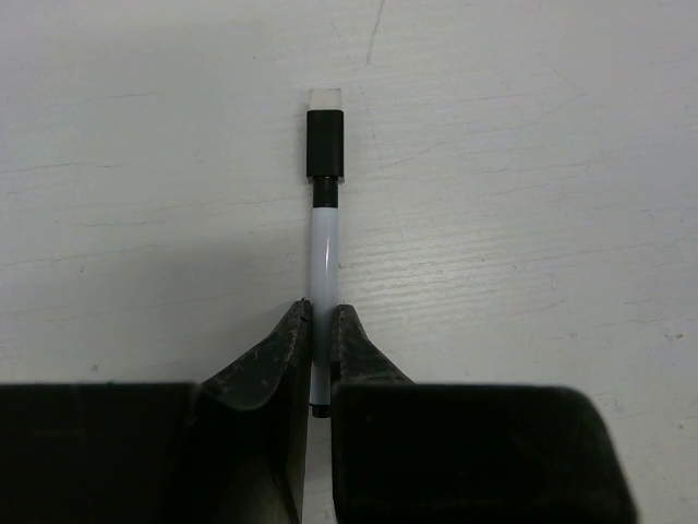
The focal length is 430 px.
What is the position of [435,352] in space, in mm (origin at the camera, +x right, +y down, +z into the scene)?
(34, 31, 155)

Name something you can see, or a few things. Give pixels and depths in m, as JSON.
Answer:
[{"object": "black pen cap", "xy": [324, 145], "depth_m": 0.139}, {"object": "white pen", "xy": [323, 246], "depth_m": 0.149}]

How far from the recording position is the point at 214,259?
0.151 metres

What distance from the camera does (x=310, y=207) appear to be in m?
0.155

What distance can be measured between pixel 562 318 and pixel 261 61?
0.147 metres

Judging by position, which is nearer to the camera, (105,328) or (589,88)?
(105,328)

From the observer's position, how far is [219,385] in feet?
0.255

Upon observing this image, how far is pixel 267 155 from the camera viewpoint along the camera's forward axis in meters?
0.155

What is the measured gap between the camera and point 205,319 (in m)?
0.149

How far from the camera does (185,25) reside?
0.155 meters

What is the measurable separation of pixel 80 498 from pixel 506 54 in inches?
7.35

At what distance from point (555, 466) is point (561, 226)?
15.2cm

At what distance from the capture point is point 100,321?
0.146 m

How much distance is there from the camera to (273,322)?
0.496 ft

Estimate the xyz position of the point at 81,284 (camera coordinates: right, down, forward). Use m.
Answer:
(-0.090, 0.006, 0.146)

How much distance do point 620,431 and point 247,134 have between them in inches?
6.96

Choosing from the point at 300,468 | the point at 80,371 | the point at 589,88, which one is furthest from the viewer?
the point at 589,88
